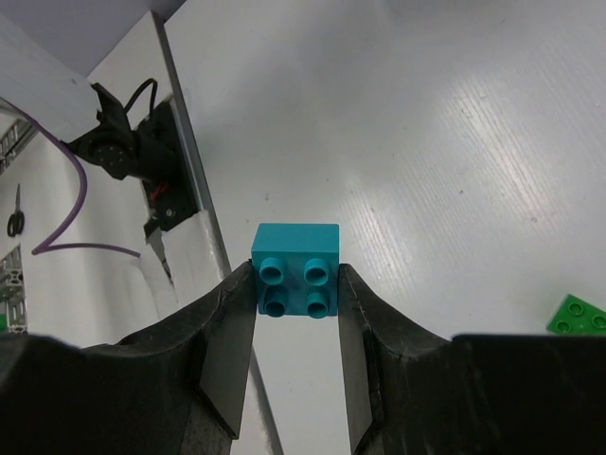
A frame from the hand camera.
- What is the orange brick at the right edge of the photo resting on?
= That brick is green; it's on a pale, whitish surface
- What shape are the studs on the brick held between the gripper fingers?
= Round, like short cylinders
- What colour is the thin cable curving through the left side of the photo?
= Purple
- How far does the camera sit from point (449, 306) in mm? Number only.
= 331
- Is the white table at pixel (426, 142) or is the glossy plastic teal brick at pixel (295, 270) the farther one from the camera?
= white table
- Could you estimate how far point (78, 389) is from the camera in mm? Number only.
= 40
